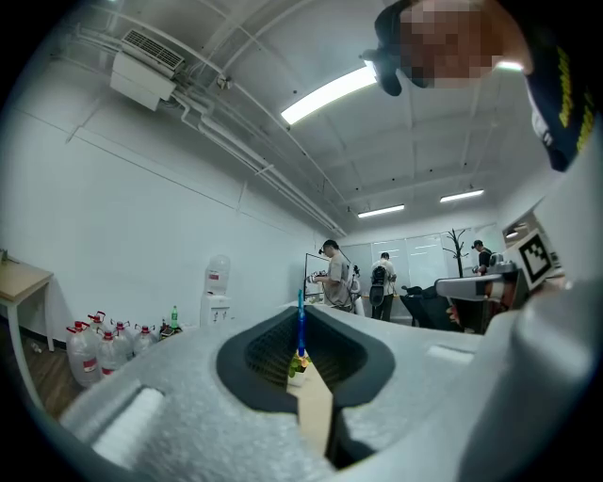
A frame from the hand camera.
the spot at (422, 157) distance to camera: 2.55m
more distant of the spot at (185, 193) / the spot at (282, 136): The spot at (282, 136)
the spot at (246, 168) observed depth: 2.35m
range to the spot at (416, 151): 2.42m
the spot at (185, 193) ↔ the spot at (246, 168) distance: 1.22m
